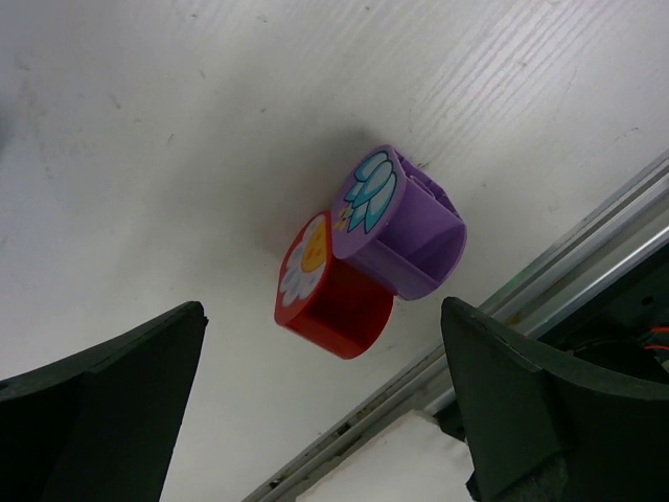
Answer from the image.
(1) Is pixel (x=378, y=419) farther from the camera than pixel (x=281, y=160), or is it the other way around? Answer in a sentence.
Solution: Pixel (x=378, y=419) is farther.
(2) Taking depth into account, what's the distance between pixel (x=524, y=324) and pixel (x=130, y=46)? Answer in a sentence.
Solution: It's about 9.7 inches.
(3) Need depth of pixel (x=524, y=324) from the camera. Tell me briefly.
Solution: 9.8 inches, roughly.
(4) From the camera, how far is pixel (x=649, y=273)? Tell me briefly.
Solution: Approximately 9.0 inches.
